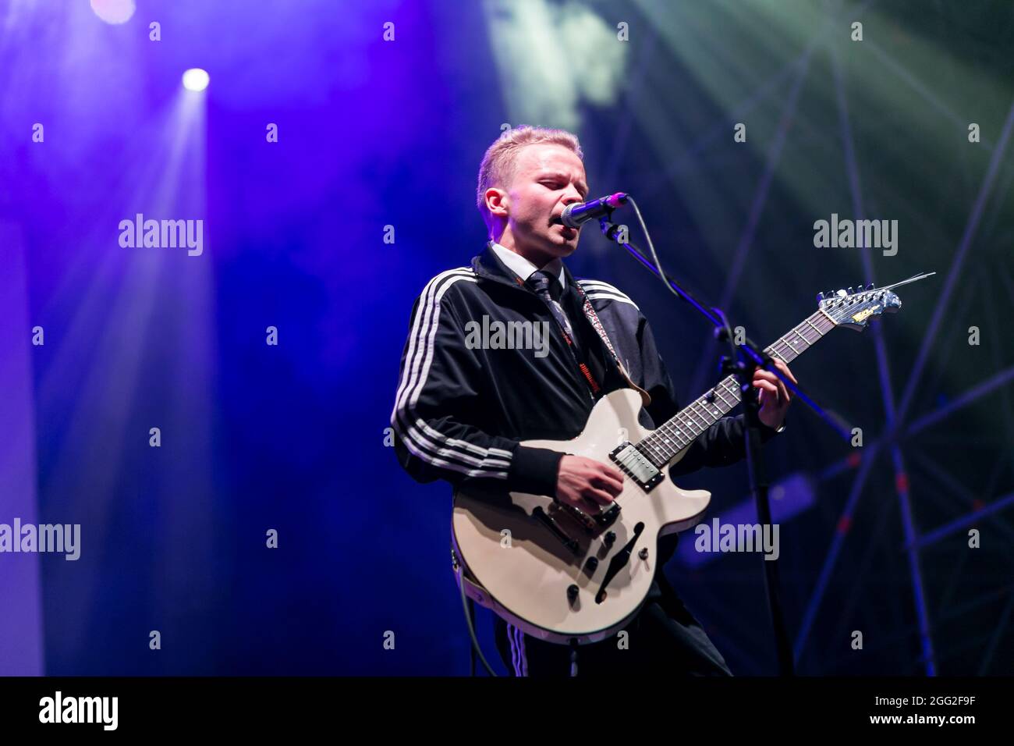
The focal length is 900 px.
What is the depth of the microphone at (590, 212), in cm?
284.1
